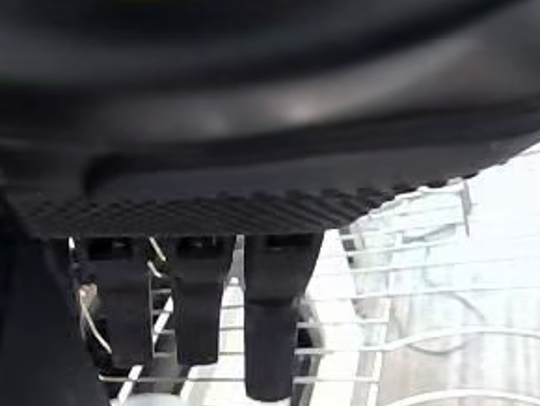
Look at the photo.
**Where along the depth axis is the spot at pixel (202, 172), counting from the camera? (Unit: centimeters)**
About 6.6cm.

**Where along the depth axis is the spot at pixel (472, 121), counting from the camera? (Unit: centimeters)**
About 6.5cm.

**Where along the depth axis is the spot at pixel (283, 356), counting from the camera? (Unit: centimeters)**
About 15.8cm.

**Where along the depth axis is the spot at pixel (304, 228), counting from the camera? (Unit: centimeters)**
About 9.4cm.

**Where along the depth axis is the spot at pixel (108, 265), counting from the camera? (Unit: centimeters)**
About 13.6cm.

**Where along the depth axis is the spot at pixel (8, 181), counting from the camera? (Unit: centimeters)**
About 6.0cm.

